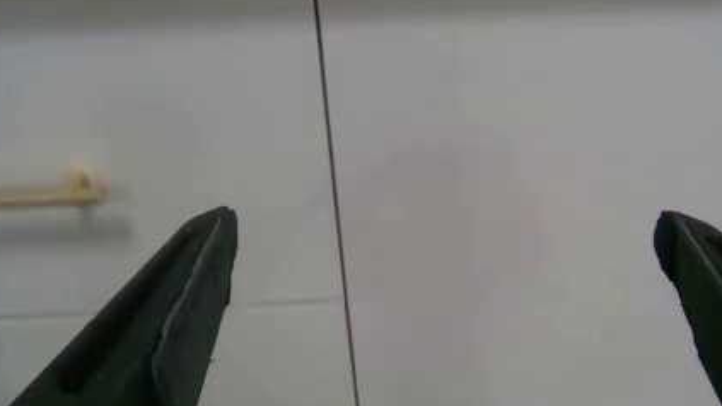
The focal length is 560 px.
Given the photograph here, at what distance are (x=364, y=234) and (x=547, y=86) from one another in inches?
5.66

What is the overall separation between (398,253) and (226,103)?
5.63 inches

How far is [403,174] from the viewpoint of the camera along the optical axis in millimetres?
341

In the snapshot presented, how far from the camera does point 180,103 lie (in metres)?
0.316

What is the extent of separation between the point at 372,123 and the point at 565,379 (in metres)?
0.283

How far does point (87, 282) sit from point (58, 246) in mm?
31

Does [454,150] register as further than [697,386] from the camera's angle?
No

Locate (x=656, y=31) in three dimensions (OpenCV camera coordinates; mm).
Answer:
(161, -94, 297)

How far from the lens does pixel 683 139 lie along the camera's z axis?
0.334 meters

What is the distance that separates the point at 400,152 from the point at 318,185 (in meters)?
0.053

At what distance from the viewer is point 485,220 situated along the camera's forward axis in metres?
0.360

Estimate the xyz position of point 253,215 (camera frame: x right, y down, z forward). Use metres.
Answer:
(-0.066, 0.009, 0.354)

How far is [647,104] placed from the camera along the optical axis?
321 millimetres

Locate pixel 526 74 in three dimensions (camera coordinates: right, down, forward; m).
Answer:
(0.092, -0.071, 0.308)

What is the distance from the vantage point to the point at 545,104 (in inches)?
12.52

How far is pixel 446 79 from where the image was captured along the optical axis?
0.309 m

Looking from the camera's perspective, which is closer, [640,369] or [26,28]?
[26,28]

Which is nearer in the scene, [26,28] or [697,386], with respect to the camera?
[26,28]

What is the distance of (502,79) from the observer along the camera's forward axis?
309 millimetres

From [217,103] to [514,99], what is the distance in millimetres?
165

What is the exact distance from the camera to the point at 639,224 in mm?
367
